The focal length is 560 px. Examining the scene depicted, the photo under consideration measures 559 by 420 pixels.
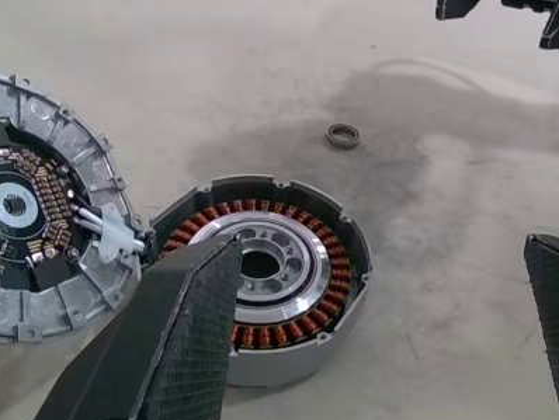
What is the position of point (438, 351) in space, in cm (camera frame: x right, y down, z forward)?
(6.7, 6.0, 22.7)

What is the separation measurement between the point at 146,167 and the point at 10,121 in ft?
0.334

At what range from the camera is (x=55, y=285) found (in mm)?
184

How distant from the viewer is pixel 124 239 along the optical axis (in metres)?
0.208

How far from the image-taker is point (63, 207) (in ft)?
0.650

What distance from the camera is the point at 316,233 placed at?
23.9 cm

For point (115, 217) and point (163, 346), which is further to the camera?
point (115, 217)

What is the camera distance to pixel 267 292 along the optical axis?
0.702 ft

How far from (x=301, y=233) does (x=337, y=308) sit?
0.039 metres

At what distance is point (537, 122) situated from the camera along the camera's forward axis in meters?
0.371

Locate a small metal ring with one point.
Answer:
(343, 135)

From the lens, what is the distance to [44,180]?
19.6 centimetres

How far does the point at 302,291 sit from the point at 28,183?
10.4 cm

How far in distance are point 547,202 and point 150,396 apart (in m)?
0.299

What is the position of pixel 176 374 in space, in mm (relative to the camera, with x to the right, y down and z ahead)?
(-13, 21, 70)

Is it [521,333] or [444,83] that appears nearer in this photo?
[521,333]

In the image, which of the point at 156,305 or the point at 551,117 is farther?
the point at 551,117

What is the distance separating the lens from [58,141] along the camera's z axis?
0.203 m
